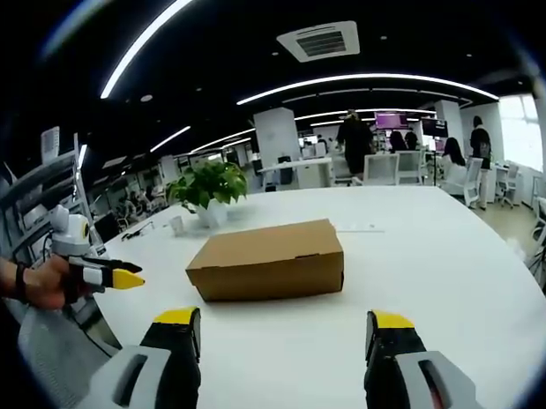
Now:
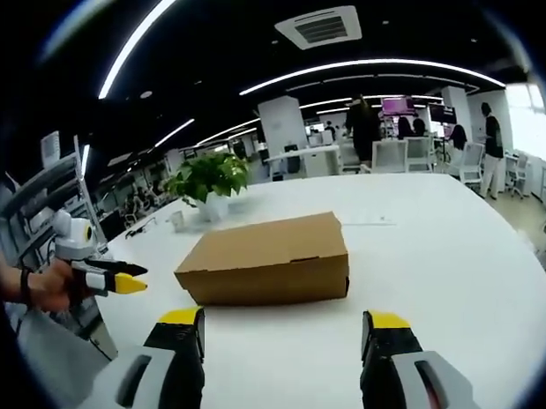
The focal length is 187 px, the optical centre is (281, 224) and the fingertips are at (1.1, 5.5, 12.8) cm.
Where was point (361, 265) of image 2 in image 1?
[354, 268]
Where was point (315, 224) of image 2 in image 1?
[311, 229]
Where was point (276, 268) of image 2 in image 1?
[279, 265]
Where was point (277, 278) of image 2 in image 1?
[279, 275]
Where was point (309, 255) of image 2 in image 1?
[310, 253]
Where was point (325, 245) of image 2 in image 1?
[321, 245]
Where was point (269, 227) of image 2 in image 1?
[270, 232]
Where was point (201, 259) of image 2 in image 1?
[211, 257]
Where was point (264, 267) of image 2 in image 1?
[269, 263]
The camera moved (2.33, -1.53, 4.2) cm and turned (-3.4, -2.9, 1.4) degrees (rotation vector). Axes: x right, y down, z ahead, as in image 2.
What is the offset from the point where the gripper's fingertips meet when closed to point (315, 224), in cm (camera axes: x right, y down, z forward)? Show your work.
In image 1: (311, 229)
Lens distortion: small
With the camera's turn undone = (311, 229) rotated by (3.4, 2.9, -1.4) degrees = (321, 217)
Shift in y = 217 - 224 = -7 px, too small to triangulate
Estimated depth ~ 33.6 cm
Right of the camera = (x - centre x) * depth / focal length = (315 - 281) * 33.6 / 187 = 6.1 cm
Down from the camera = (y - centre y) * depth / focal length = (224 - 224) * 33.6 / 187 = 0.0 cm
Offset = (right, down, depth) - fingertips = (6.1, 0.0, 33.6) - (1.1, 5.5, 12.8) = (5.0, -5.5, 20.8) cm
Is that point where the fingertips would close? no
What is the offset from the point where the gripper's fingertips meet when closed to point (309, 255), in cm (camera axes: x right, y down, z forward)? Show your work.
In image 1: (310, 253)
Lens distortion: small
With the camera's turn undone = (310, 253) rotated by (3.4, 2.9, -1.4) degrees = (320, 241)
Shift in y = 241 - 255 = -14 px
Pixels from centre = 241 - 224 = 17 px
Depth = (focal length * move down - pixels from centre * move ahead) / shift = (187 * (-1.53) - 17 * 4.2) / (-14) = (-286.11 - 71.4) / (-14) = -357.51 / (-14) = 25.5 cm
Right of the camera = (x - centre x) * depth / focal length = (309 - 281) * 25.5 / 187 = 3.8 cm
Down from the camera = (y - centre y) * depth / focal length = (255 - 224) * 25.5 / 187 = 4.2 cm
Offset = (right, down, depth) - fingertips = (3.8, 4.2, 25.5) - (1.1, 5.5, 12.8) = (2.7, -1.3, 12.7) cm
Is that point where the fingertips would close? no
